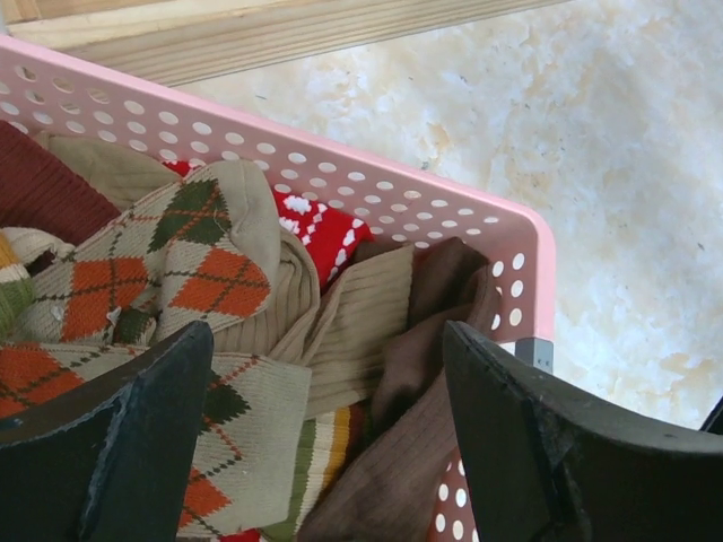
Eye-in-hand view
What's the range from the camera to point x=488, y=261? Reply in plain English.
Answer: That's 27.5cm.
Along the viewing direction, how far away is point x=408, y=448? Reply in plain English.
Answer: About 22.8cm from the camera.
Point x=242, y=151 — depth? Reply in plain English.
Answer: Estimated at 22.6cm.
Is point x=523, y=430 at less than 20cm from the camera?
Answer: yes
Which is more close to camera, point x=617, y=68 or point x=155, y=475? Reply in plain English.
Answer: Point x=155, y=475 is in front.
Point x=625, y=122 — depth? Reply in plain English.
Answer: It's 41.9cm away.
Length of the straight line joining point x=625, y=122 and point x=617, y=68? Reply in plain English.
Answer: Around 5.4cm.
